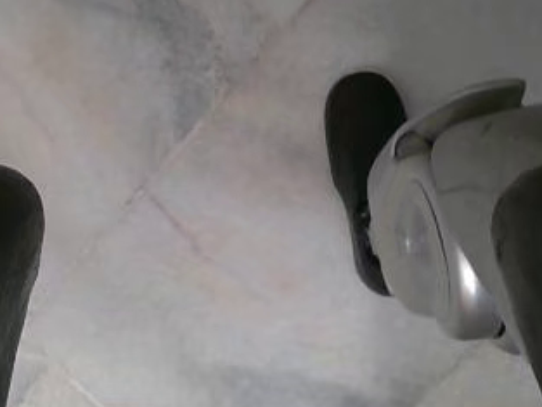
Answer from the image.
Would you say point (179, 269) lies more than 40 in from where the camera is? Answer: no
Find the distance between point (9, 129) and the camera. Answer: roughly 23.7 in
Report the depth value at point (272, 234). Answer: roughly 24.1 in
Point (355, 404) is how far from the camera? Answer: roughly 25.3 in
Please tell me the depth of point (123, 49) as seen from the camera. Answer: roughly 23.0 in
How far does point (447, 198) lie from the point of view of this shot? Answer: roughly 9.0 in
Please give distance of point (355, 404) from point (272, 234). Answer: roughly 6.7 in
